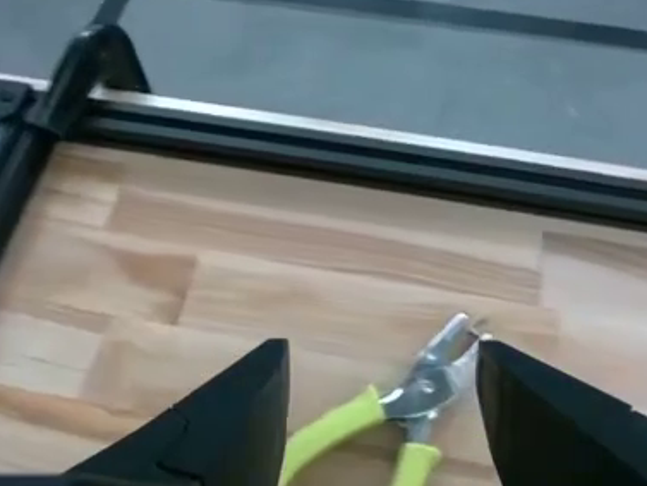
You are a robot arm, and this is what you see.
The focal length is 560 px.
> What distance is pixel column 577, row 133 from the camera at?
1.340 meters
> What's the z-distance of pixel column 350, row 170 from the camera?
0.307 meters
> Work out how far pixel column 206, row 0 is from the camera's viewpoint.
1.557 meters
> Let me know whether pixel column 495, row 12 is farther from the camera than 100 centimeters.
Yes
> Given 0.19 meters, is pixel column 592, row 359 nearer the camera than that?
No
